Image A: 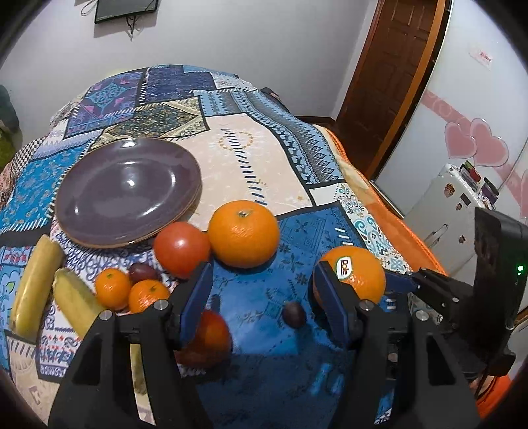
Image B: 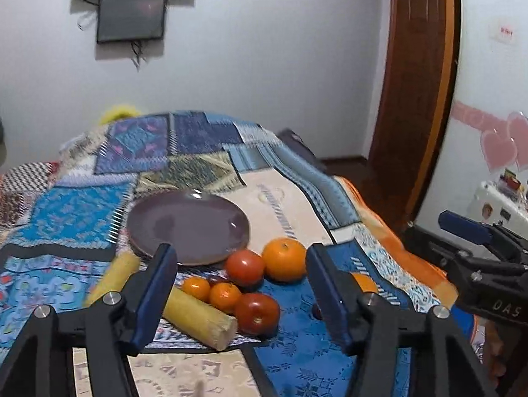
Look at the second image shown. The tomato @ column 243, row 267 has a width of 1.9 inches.
